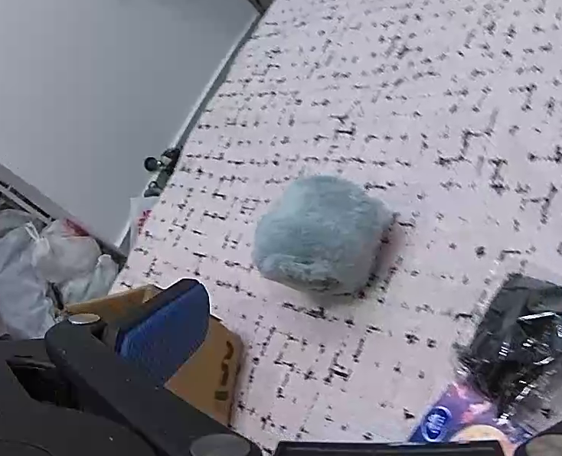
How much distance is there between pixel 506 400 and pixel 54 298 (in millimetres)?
1640

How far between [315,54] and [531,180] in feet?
1.141

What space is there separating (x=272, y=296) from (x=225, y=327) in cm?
4.6

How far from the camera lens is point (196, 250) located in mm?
585

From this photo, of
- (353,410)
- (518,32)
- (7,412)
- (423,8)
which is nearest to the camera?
(7,412)

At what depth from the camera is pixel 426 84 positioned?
0.450 metres

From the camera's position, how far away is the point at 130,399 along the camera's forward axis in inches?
2.88

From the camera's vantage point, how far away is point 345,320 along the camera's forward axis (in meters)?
0.394

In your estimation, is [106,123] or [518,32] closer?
[518,32]

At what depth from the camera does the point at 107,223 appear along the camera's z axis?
5.331 ft

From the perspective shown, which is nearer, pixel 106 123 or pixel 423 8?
pixel 423 8

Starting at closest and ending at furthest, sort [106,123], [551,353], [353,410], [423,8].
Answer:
[551,353] < [353,410] < [423,8] < [106,123]

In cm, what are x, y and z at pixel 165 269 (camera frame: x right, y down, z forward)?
(-12.3, 4.6, 60.3)

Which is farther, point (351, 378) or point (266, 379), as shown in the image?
point (266, 379)

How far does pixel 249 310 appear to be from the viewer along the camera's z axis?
0.479m

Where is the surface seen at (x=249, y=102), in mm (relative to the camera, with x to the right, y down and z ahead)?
(-37, -143, 648)

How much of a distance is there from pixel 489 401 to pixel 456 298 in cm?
8.0

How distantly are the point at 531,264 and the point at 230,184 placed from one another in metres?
0.365

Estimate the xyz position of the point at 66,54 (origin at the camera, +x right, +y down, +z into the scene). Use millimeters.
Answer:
(-619, -460, 1485)

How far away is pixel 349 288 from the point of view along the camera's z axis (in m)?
0.384

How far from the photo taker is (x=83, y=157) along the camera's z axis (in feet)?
5.116

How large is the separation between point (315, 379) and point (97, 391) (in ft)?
1.073

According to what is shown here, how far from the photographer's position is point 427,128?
1.381ft
